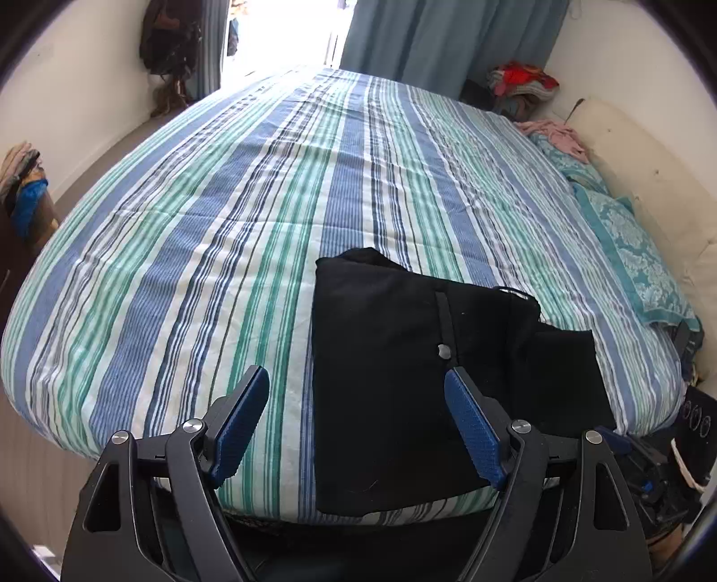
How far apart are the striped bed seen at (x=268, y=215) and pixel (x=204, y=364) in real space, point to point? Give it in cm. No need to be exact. roughly 23 cm
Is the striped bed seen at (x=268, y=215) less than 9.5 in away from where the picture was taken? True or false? false
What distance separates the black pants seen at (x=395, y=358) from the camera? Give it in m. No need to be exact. roughly 0.18 m
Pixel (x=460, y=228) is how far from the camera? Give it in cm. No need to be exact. roughly 44 cm
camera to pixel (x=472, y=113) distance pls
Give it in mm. roughly 1164 mm
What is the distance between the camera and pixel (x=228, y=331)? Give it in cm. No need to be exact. roughly 24 cm
